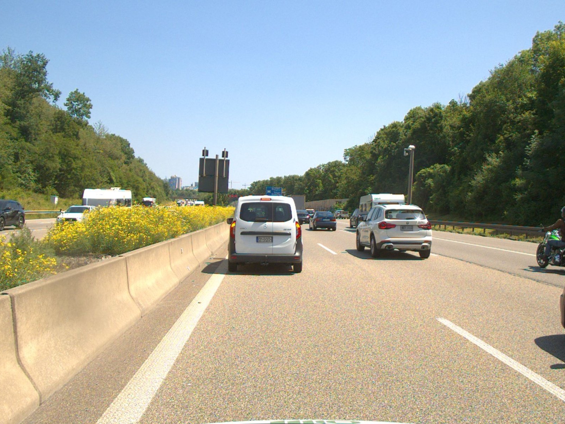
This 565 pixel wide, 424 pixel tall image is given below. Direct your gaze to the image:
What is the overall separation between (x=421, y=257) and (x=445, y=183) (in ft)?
183

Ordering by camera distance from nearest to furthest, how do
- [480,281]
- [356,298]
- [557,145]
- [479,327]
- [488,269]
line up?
[479,327]
[356,298]
[480,281]
[488,269]
[557,145]

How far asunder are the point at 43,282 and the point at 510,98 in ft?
200

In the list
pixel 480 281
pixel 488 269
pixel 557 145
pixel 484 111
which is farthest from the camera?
pixel 484 111

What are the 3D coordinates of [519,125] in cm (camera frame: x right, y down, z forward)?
(2265, -786, 5423)

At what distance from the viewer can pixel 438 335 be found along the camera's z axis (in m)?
6.95

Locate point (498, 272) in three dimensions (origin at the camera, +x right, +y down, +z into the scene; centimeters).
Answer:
(546, 144, 1437)

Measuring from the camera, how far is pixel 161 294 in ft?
30.2

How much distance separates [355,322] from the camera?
7.70 m

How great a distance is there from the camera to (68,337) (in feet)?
17.4

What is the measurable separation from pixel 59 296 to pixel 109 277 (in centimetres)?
164

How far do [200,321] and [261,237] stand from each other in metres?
5.23

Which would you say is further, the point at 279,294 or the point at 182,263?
the point at 182,263

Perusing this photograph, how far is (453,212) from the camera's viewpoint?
69.7m

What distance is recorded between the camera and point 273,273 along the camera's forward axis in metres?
13.5

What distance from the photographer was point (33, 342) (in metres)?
4.60

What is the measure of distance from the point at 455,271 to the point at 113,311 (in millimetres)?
9927

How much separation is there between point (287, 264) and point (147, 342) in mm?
7292

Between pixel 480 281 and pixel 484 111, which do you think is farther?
pixel 484 111

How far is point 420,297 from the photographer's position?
10.1m

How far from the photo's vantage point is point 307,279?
491 inches

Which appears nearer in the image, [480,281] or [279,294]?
[279,294]

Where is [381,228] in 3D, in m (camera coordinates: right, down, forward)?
(3.10, 0.48, 17.78)
